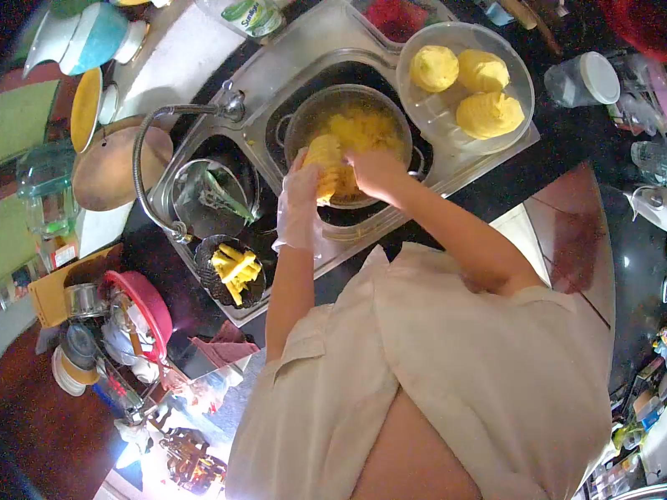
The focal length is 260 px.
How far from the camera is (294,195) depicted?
16.36 inches

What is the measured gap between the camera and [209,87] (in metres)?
0.451

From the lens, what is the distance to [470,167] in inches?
15.72

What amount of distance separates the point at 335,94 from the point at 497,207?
39.7 cm

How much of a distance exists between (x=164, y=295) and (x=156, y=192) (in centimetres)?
35.6

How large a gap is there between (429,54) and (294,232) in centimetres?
34.1

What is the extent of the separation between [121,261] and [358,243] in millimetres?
856

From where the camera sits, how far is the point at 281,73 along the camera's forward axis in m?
0.428

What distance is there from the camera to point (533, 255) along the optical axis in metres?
1.064

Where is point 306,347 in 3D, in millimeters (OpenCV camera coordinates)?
(-28, 97, 243)

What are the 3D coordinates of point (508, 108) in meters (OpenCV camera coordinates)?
(0.220, -0.185, 0.235)

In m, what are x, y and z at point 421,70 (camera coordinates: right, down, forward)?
(0.118, -0.258, 0.283)

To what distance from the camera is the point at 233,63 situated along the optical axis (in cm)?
41.3

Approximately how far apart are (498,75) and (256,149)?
18.58 inches

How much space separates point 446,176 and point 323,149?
23.8 centimetres

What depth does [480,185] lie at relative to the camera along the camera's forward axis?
40.3 cm

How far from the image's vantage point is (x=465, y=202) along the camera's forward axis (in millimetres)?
423

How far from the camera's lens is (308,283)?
41.3 centimetres
